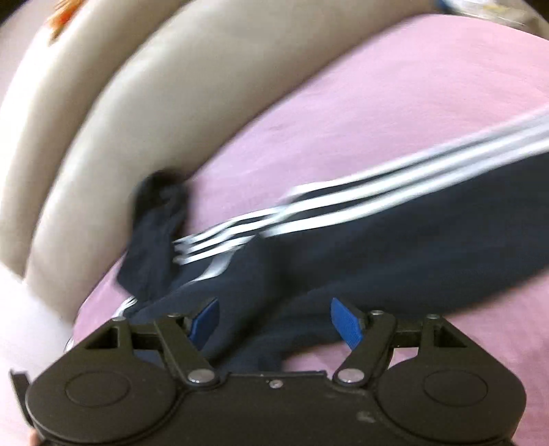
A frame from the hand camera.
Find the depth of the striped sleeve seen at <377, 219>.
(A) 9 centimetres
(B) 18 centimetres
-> B
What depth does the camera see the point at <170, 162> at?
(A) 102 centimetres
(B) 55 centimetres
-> B
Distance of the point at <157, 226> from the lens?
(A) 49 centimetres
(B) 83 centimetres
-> A
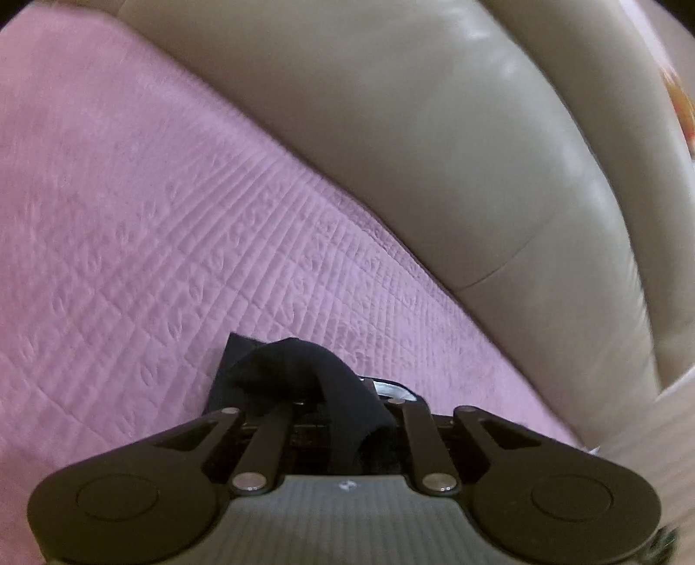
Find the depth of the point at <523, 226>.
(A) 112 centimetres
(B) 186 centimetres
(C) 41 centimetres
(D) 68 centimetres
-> C
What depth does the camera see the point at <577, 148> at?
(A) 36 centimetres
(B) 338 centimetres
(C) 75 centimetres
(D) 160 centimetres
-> A
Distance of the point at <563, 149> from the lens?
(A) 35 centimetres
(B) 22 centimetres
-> A
